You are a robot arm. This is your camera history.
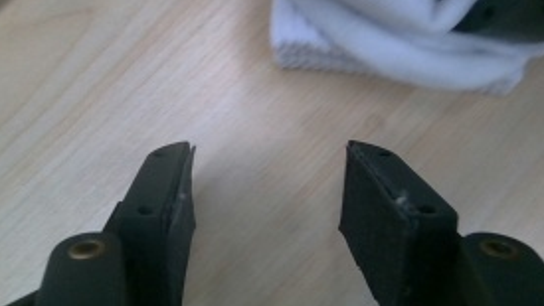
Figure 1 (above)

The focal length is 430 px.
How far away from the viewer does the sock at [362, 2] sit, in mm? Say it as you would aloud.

one hundred eight millimetres

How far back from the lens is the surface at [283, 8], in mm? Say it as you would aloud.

one hundred twenty millimetres

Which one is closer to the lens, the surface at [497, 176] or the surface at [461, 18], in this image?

the surface at [461, 18]

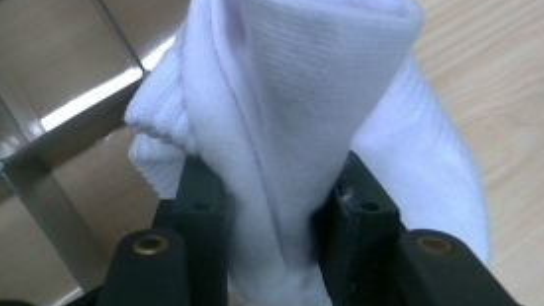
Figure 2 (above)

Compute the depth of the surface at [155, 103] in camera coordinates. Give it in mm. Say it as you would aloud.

ninety-one millimetres

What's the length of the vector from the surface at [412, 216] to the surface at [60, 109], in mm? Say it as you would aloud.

one hundred fifty-three millimetres

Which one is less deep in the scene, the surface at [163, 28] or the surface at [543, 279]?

the surface at [163, 28]

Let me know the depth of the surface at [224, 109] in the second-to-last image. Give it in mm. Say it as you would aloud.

one hundred twenty-eight millimetres

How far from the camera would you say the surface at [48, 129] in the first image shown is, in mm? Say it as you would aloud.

one hundred nineteen millimetres

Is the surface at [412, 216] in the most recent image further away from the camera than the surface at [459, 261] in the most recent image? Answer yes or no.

yes

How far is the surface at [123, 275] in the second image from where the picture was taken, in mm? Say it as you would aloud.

sixty millimetres

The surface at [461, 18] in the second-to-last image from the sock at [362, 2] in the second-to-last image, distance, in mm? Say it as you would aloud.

twenty-four millimetres

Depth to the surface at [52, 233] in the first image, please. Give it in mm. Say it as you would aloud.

one hundred thirteen millimetres

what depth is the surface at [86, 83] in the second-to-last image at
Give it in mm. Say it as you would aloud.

one hundred twenty-three millimetres

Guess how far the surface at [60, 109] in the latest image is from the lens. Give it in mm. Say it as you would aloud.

one hundred eighty-three millimetres

